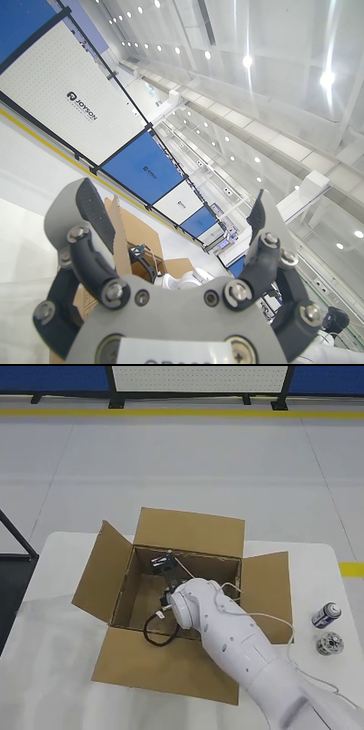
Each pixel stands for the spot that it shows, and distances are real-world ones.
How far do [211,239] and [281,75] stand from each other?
25.827 feet

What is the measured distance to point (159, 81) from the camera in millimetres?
10229

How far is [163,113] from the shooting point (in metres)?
9.712

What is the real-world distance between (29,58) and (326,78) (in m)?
9.161

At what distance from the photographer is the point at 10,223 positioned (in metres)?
0.379

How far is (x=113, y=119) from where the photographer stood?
2.258 m

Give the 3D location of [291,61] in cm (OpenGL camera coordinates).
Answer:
(451.4, 499.5, -655.7)

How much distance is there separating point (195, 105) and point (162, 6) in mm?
5140

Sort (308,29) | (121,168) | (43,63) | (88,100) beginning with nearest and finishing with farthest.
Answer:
(43,63) < (88,100) < (121,168) < (308,29)

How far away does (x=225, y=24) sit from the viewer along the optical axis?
6841mm

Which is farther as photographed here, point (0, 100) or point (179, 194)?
point (179, 194)

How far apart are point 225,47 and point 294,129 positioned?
17.323 ft

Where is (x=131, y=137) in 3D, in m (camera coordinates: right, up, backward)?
(-0.794, 0.702, -2.550)

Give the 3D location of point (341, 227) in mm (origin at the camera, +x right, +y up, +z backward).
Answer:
(7930, -2271, -7832)

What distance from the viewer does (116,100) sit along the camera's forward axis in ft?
6.986

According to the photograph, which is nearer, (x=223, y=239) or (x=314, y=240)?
(x=223, y=239)

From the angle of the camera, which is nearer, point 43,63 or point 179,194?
point 43,63

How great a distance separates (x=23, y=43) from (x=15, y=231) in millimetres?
2085

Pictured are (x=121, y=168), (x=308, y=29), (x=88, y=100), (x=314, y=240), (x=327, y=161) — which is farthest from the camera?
(x=314, y=240)

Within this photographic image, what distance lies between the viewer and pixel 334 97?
657.9cm

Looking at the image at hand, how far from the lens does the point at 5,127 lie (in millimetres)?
1444

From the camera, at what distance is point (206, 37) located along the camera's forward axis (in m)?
7.661

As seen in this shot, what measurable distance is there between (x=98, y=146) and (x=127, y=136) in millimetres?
448
